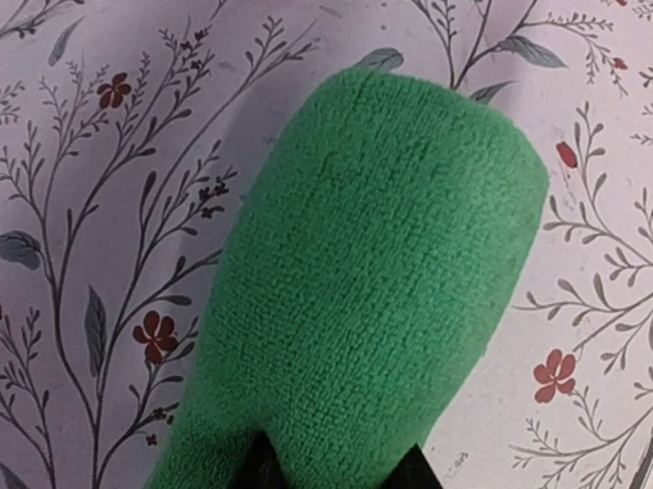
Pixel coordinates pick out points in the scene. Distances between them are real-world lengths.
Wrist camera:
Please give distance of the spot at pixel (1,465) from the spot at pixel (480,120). Approx. 187 millimetres
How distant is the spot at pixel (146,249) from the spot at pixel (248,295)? Approx. 68 millimetres
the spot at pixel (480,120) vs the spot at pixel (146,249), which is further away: The spot at pixel (146,249)
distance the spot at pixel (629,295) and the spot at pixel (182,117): Approx. 174 millimetres
